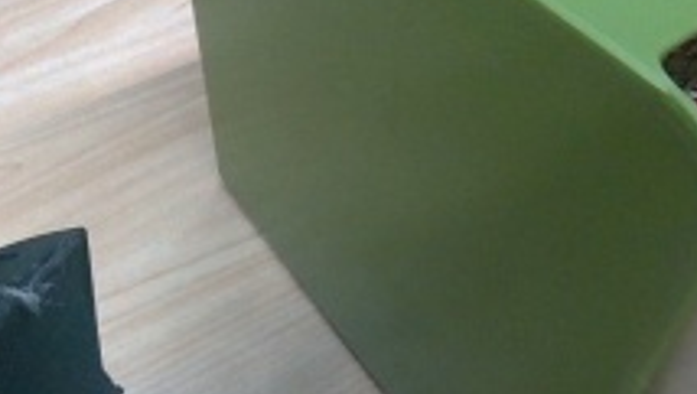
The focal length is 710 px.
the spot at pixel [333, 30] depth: 12.7 centimeters.
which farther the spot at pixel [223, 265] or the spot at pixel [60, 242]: The spot at pixel [223, 265].
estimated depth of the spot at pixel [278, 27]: 14.6 centimeters.
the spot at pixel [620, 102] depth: 7.9 centimeters.
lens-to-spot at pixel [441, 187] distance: 11.8 centimeters.
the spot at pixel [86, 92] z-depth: 26.0 centimeters.
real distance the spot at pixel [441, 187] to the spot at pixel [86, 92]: 18.3 centimeters.
